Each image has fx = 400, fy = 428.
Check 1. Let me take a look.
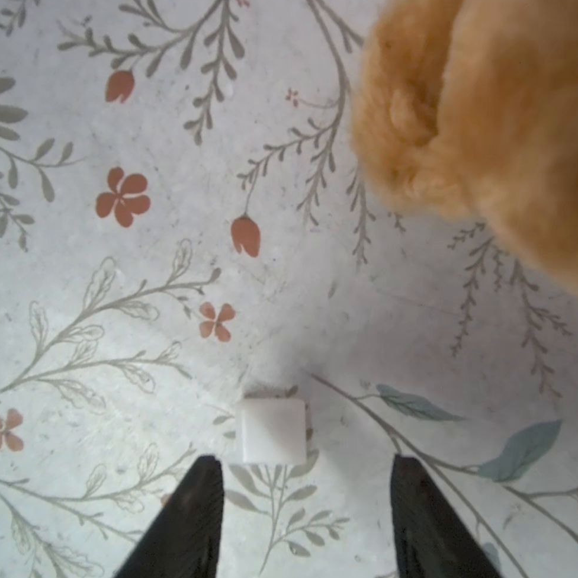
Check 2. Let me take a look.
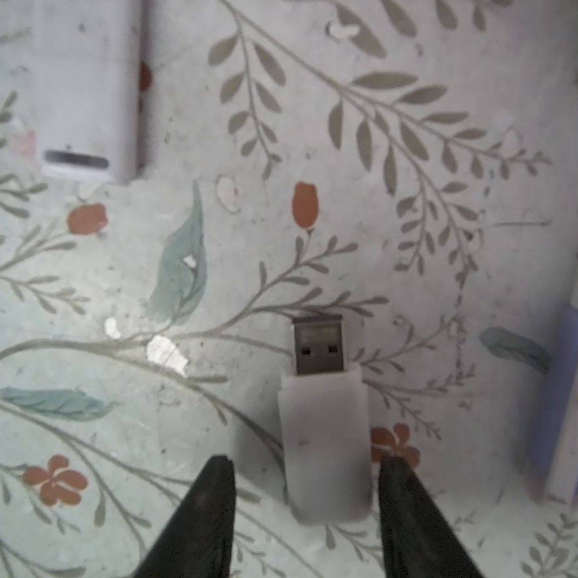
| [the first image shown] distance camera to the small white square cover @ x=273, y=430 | 12.3 centimetres |
